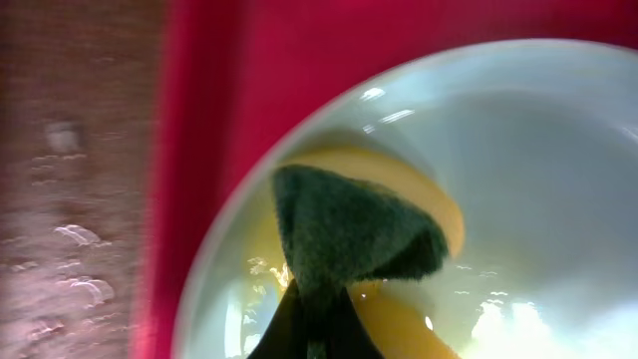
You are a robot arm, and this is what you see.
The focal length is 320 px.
viewer distance to pixel [16, 322] ... 10.9 cm
pixel [208, 79] z distance from camera ... 9.8 cm
est. distance pixel [550, 189] to pixel [37, 294] ... 17.3 cm
pixel [584, 152] z-depth ... 10.1 cm
estimated 3D distance, pixel [62, 317] to pixel [89, 127] ... 6.6 cm
measured depth of pixel [37, 294] ... 10.8 cm
Distance (pixel [16, 322], pixel [584, 152]) ... 19.5 cm
pixel [62, 317] z-depth ... 10.9 cm
